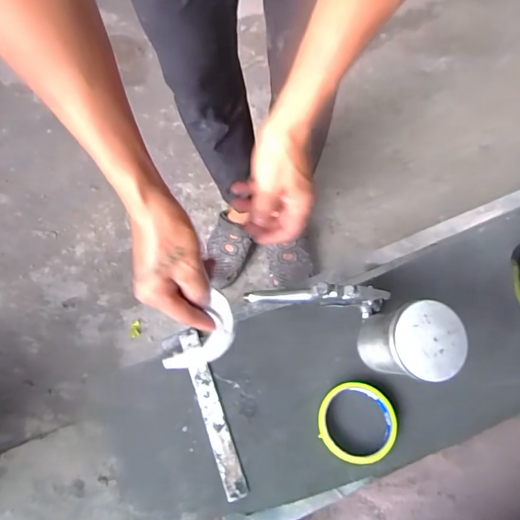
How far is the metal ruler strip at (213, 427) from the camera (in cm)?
50.7
